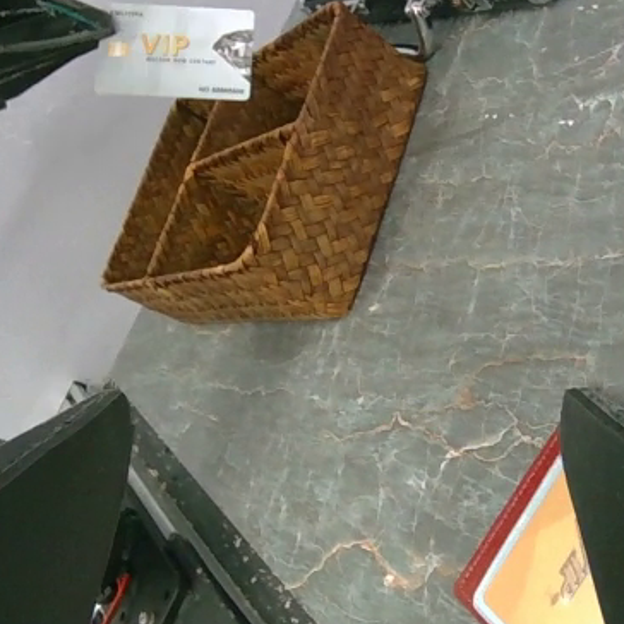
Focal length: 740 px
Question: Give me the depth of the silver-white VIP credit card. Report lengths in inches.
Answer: ~16.0 inches

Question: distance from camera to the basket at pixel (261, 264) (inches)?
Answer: ~16.7 inches

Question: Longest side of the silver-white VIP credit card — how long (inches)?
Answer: ~3.3 inches

